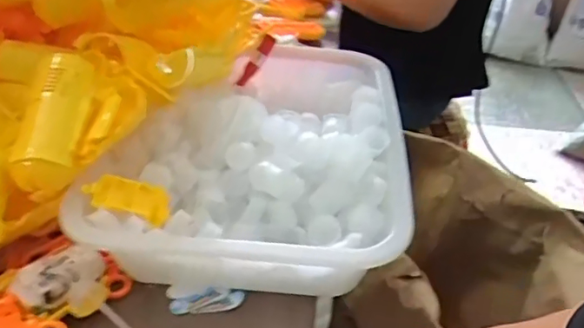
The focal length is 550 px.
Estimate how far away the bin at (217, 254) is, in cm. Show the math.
Endpoints: (59, 206), (413, 206)
Physical size ≈ 38.5 cm
Size in pixels = 413 − 59 = 354 px
Depth = focal length × physical size / size in pixels = 550 × 38.5 / 354 = 59.8 cm
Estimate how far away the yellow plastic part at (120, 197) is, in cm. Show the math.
Endpoints: (82, 186), (169, 215)
Physical size ≈ 8.2 cm
Size in pixels = √((169 − 82)² + (215 − 186)²) = 92 px
Depth = focal length × physical size / size in pixels = 550 × 8.2 / 92 = 49.0 cm
